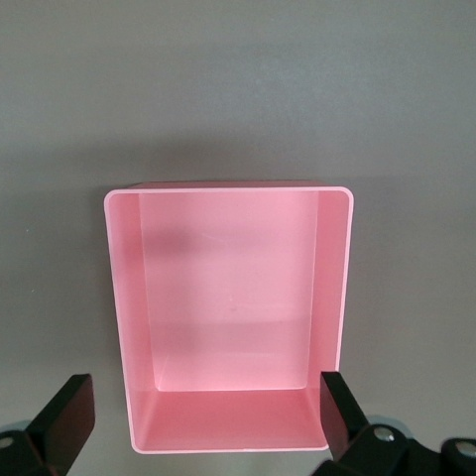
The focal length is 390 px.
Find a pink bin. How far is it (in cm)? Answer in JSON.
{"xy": [228, 270], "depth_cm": 49.5}
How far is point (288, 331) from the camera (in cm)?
52.2
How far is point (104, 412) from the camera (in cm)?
55.9
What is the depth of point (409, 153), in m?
0.455
